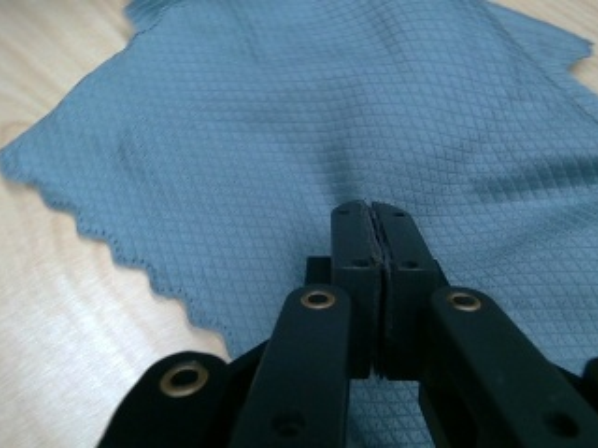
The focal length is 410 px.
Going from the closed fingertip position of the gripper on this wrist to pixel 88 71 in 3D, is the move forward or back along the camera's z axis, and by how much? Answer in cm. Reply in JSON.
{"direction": "forward", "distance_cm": 2.7}

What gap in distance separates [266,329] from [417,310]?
3.3 cm

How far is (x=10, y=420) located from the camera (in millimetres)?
100

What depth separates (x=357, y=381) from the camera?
0.09 metres

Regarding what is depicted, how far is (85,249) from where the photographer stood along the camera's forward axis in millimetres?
116

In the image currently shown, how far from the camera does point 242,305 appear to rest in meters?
0.09

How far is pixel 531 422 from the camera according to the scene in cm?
4.4

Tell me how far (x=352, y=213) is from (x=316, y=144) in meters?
0.03

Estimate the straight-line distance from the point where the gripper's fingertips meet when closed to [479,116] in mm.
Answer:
50

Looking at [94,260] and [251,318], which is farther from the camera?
[94,260]

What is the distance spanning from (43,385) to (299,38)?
0.12m

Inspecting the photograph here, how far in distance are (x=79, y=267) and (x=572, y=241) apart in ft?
0.42

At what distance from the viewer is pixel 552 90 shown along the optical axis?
0.401 ft

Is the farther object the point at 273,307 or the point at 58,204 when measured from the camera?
the point at 58,204

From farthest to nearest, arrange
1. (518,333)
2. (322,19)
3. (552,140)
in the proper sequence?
(322,19), (552,140), (518,333)

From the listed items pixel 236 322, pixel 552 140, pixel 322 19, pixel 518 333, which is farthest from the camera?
pixel 322 19

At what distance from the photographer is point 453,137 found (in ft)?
0.35

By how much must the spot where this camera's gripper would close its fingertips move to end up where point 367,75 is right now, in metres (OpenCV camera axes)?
(0.002, -0.050, 0.008)

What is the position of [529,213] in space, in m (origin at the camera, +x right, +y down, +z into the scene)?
(0.060, -0.003, 0.100)

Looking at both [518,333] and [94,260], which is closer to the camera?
[518,333]

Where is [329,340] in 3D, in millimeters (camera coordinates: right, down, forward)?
(5, 18, 61)

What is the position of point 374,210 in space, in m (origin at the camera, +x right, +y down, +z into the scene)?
(0.019, -0.003, 0.099)

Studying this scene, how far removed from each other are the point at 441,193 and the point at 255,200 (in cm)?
4.8

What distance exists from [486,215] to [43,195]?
0.401ft

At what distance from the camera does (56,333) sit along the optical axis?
0.11 m

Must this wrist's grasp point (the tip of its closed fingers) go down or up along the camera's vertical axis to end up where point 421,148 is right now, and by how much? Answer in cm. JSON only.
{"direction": "up", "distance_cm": 2.7}

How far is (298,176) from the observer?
0.11 meters
